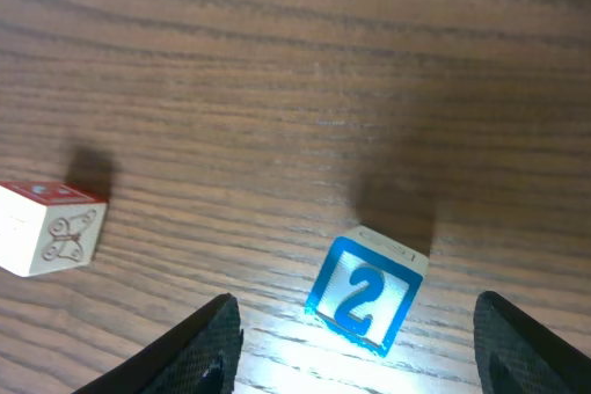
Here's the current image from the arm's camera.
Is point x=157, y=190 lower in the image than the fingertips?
No.
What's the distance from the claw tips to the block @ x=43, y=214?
131 millimeters.
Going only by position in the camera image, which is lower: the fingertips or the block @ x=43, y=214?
The fingertips.
